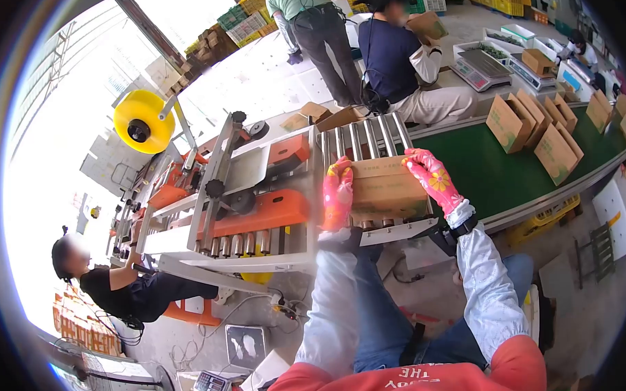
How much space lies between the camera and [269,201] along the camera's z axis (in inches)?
23.63

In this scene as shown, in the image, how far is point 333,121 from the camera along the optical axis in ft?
3.742

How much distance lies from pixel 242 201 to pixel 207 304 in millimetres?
1003

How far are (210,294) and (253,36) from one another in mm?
3110

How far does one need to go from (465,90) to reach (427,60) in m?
0.234

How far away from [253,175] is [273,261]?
0.256 metres

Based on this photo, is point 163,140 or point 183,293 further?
point 183,293

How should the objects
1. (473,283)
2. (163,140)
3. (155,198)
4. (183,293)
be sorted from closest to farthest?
(473,283) → (163,140) → (155,198) → (183,293)

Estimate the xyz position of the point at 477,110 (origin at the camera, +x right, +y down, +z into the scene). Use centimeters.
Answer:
(77.0, -41.2, 70.9)

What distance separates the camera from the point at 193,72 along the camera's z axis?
236.0 cm

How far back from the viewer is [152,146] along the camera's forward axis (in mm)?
442

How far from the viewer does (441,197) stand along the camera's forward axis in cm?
34.6

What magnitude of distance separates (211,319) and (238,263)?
895 millimetres

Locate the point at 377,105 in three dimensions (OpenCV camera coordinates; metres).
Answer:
(0.342, -0.490, 1.025)

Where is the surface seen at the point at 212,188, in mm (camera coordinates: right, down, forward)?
(-275, -19, 530)

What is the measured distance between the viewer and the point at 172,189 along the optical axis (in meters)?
0.613

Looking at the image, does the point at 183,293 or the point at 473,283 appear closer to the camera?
the point at 473,283

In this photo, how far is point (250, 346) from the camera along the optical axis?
924 millimetres

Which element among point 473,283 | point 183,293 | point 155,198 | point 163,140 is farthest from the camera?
point 183,293

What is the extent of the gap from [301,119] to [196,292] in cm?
121.1

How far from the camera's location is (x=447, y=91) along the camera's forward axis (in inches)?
30.44

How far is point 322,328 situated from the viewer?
1.067ft
